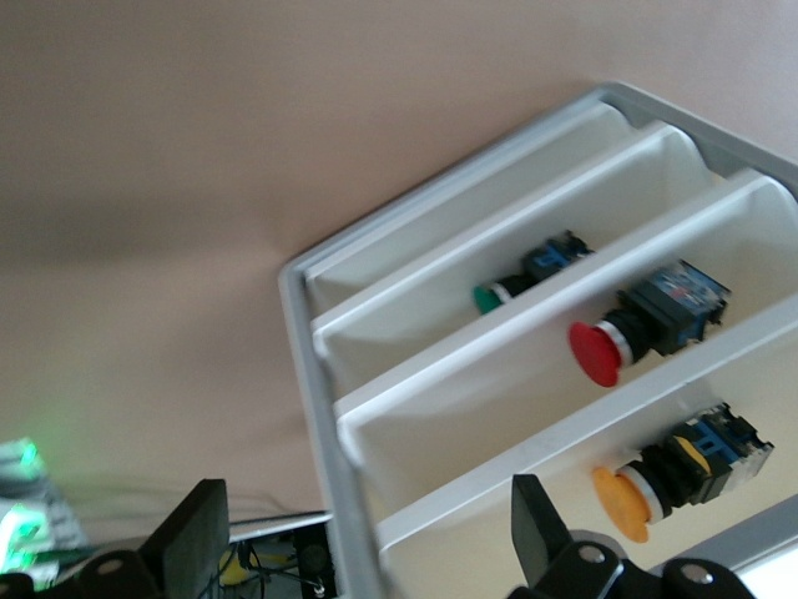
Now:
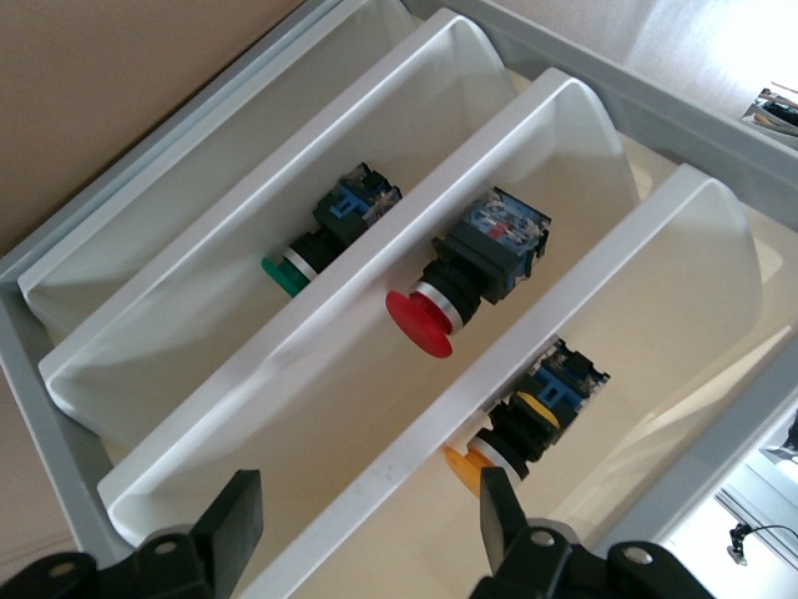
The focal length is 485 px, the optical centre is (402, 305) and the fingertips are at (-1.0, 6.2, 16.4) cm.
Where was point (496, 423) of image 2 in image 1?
[647, 458]
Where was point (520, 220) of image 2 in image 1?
[700, 287]
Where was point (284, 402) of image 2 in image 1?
[461, 396]
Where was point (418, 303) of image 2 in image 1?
[596, 336]
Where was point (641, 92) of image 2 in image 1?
out of view
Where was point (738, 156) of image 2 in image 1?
out of view
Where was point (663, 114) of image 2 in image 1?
out of view
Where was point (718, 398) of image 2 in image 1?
out of view
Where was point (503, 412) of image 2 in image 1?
[656, 451]
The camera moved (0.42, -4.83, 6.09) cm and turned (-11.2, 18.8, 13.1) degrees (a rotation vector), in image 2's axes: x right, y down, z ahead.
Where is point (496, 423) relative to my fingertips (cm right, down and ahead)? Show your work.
Same point in image 1: (647, 458)
Lens distortion: small
Without the rotation = (647, 458) rotated by (11.2, -18.8, -13.1) degrees = (480, 314)
Disparity in y = 314 - 423 = -109 px
Pixels from centre = 314 - 305 = 9 px
Depth = (focal length * move down - pixels from centre * move ahead) / disparity = (485 * (-4.83) - 9 * 6.09) / (-109) = (-2342.55 - 54.81) / (-109) = -2397.36 / (-109) = 22.0 cm
Right of the camera = (x - centre x) * depth / focal length = (496 - 402) * 22.0 / 485 = 4.3 cm
Down from the camera = (y - centre y) * depth / focal length = (423 - 305) * 22.0 / 485 = 5.4 cm
Offset = (right, down, depth) - fingertips = (4.3, 5.4, 22.0) - (-1.0, 6.2, 16.4) = (5.3, -0.8, 5.6) cm
If I closed now, would that point be between the fingertips? no
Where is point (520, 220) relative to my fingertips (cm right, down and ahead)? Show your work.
Same point in image 1: (700, 287)
Lens distortion: small
Without the rotation = (700, 287) rotated by (11.2, -18.8, -13.1) degrees = (499, 154)
Disparity in y = 154 - 220 = -66 px
Pixels from centre = 154 - 305 = -151 px
Depth = (focal length * move down - pixels from centre * move ahead) / disparity = (485 * (-4.83) - (-151) * 6.09) / (-66) = (-2342.55 - (-919.59)) / (-66) = -1422.96 / (-66) = 21.6 cm
Right of the camera = (x - centre x) * depth / focal length = (520 - 402) * 21.6 / 485 = 5.3 cm
Down from the camera = (y - centre y) * depth / focal length = (220 - 305) * 21.6 / 485 = -3.8 cm
Offset = (right, down, depth) - fingertips = (5.3, -3.8, 21.6) - (-1.0, 6.2, 16.4) = (6.3, -10.0, 5.2) cm
If I closed now, would that point be between the fingertips? no
